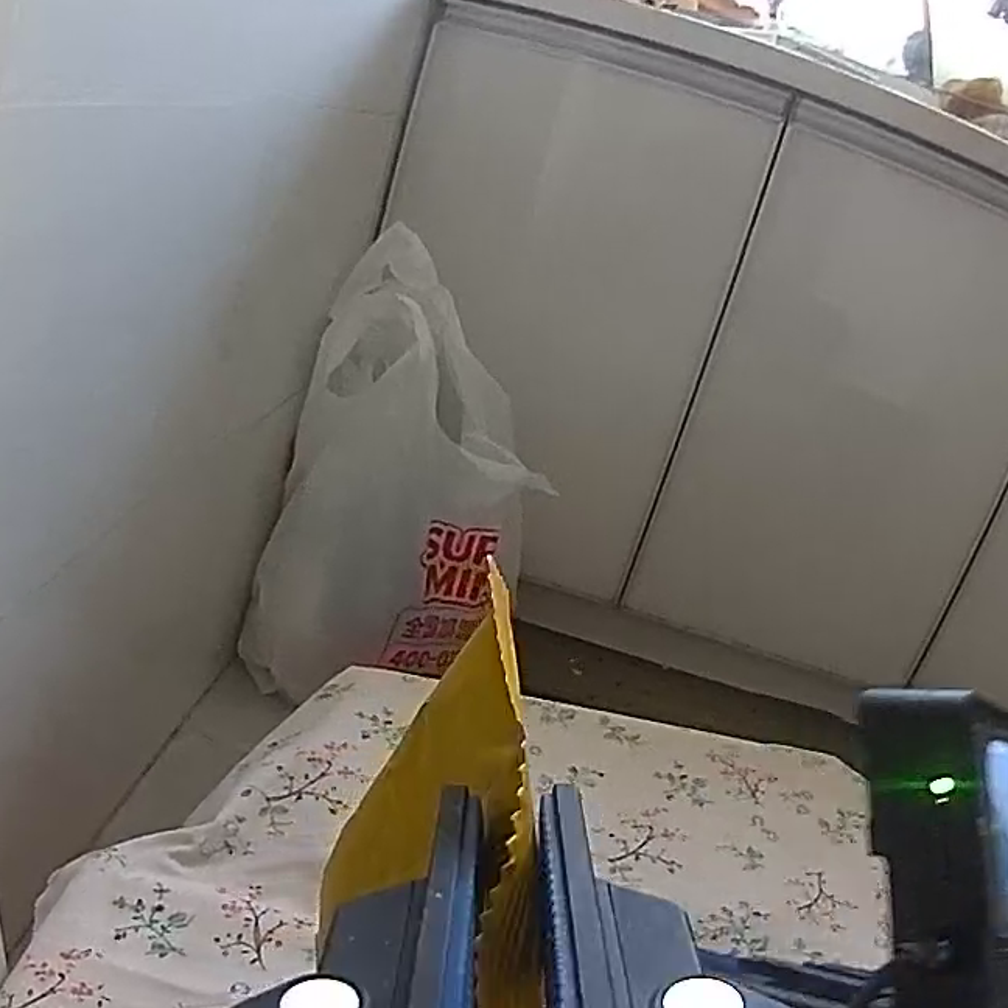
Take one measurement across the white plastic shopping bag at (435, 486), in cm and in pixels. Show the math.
Actual size ≈ 24.1 cm
Endpoints: (296, 447), (520, 510)
Size in the image = √((520 − 296)² + (510 − 447)²) = 233 px
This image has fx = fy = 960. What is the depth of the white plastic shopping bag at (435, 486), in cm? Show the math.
Depth = focal length × actual size ÷ size in the image = 960 × 24.1 ÷ 233 = 99.3 cm
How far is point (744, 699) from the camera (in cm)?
124.5
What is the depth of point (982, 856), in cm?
17.9
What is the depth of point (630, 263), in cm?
101.8
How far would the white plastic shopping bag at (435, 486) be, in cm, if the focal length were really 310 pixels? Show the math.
Depth = focal length × actual size ÷ size in the image = 310 × 24.1 ÷ 233 = 32.1 cm
